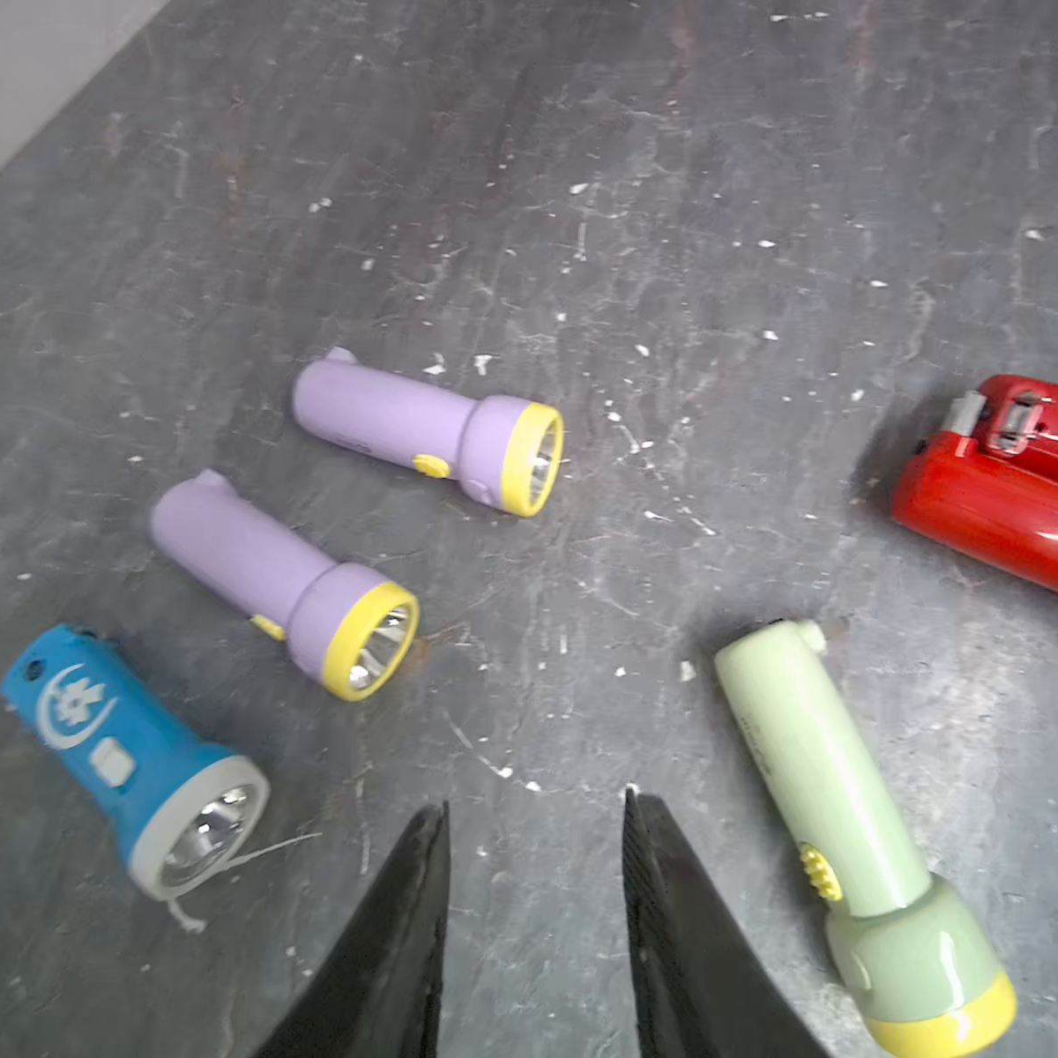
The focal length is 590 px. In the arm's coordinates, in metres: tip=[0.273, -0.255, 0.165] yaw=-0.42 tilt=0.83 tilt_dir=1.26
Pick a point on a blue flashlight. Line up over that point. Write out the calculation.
Blue flashlight: at (179, 791)
Where the gripper would land: (585, 780)
Gap right in the image ≈ -0.145 m
Gap up in the image ≈ -0.002 m
Image right, in the arm's axes = (cos(yaw), sin(yaw)) = (cos(-0.42), sin(-0.42)) = (0.913, -0.408)
Image up, in the arm's axes = (-sin(yaw), cos(yaw)) = (0.408, 0.913)
Move = gap right × image right + gap up × image up = -0.145 × (0.913, -0.408) + (-0.002) × (0.408, 0.913) = (-0.133, 0.057) m
Target = tip + move = (0.273, -0.255) + (-0.133, 0.057) = (0.140, -0.198) m
Distance to move = √((-0.133)² + 0.057²) = 0.145 m
Lined up before the move (within 0.02 m)? 0.145 ≥ 0.02, so no
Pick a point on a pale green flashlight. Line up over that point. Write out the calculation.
Pale green flashlight: at (925, 975)
Where the gripper would land: (585, 780)
Gap right in the image ≈ 0.102 m
Gap up in the image ≈ -0.047 m
Image right, in the arm's axes = (cos(yaw), sin(yaw)) = (cos(-0.42), sin(-0.42)) = (0.913, -0.408)
Image up, in the arm's axes = (-sin(yaw), cos(yaw)) = (0.408, 0.913)
Move = gap right × image right + gap up × image up = 0.102 × (0.913, -0.408) + (-0.047) × (0.408, 0.913) = (0.074, -0.085) m
Target = tip + move = (0.273, -0.255) + (0.074, -0.085) = (0.347, -0.340) m
Distance to move = √(0.074² + (-0.085)²) = 0.113 m
Lined up before the move (within 0.02 m)? 0.113 ≥ 0.02, so no
